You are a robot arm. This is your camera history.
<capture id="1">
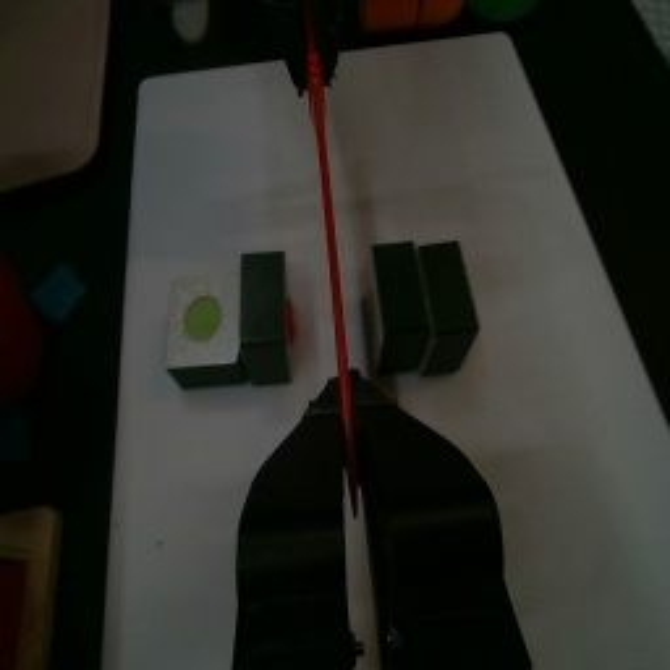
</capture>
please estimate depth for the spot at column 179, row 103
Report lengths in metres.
About 0.277 m from the camera.
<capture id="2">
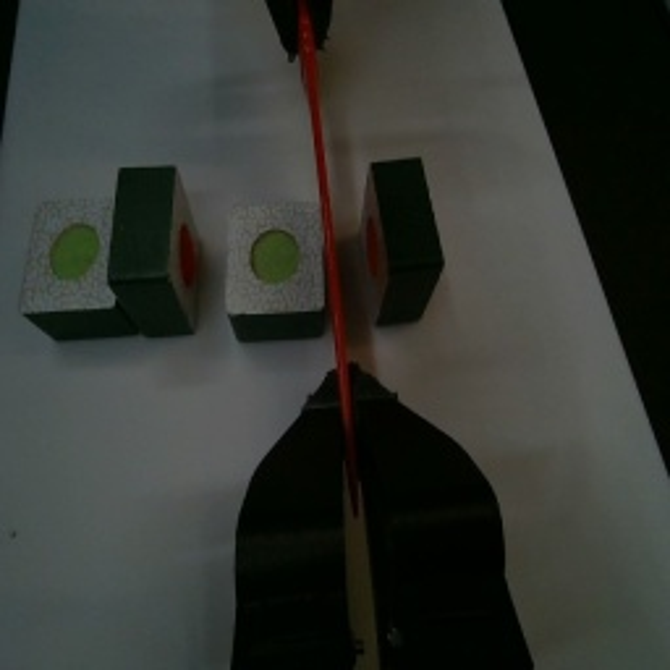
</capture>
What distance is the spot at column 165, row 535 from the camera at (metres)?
It's roughly 0.146 m from the lens.
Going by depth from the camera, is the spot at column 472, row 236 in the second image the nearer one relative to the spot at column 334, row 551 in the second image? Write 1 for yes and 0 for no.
0
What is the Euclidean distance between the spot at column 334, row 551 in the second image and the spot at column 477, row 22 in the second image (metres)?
I get 0.241 m.
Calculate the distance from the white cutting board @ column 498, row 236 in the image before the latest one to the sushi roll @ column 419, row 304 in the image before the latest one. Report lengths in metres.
Roughly 0.092 m in a straight line.
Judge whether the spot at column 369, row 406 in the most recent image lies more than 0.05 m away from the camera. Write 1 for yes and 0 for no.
1
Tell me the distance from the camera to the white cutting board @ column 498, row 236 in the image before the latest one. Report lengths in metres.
0.237 m, roughly.
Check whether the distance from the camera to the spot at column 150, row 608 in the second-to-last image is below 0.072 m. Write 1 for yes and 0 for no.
0
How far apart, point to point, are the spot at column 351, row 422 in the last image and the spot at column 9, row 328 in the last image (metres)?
Around 0.154 m.
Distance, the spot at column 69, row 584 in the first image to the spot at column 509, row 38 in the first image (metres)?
I'd say 0.371 m.
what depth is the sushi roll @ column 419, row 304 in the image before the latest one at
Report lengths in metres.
0.176 m.
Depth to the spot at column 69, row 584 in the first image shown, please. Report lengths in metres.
The spot at column 69, row 584 in the first image shown sits about 0.174 m away.
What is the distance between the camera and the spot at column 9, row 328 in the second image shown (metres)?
I'd estimate 0.168 m.
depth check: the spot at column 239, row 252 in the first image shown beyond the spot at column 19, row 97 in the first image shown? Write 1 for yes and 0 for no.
0
